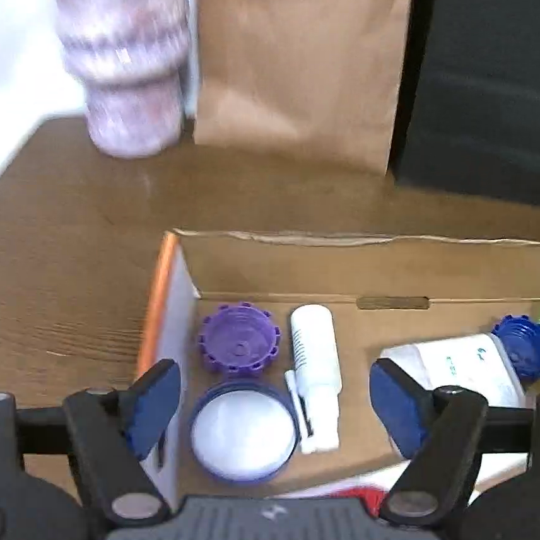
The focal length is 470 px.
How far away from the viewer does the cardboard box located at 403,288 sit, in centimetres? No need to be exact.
35 centimetres
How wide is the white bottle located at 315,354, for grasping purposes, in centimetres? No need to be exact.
3 centimetres
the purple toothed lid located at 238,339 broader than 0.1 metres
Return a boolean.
false
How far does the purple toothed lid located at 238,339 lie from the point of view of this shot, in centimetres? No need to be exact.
30 centimetres
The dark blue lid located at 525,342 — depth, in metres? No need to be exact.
0.31 metres
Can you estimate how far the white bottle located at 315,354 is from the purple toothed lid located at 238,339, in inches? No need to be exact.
2 inches
